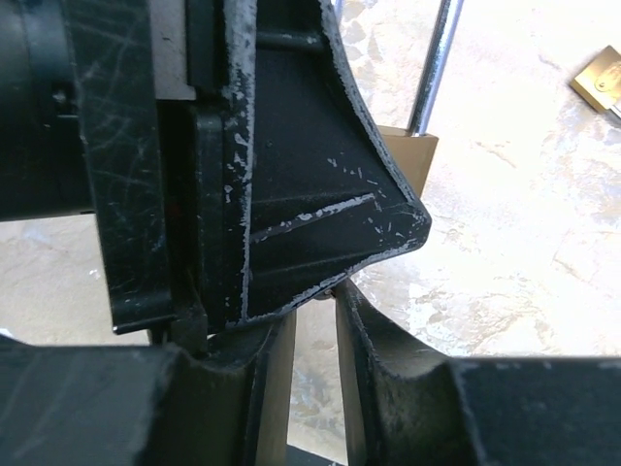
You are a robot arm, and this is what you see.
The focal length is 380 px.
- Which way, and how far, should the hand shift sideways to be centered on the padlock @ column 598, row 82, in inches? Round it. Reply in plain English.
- Laterally, the padlock @ column 598, row 82 lies away from the gripper tips by 8 inches to the right.
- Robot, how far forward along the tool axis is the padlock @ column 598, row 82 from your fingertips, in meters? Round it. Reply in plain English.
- The along-axis distance from the fingertips to the padlock @ column 598, row 82 works out to 0.17 meters.
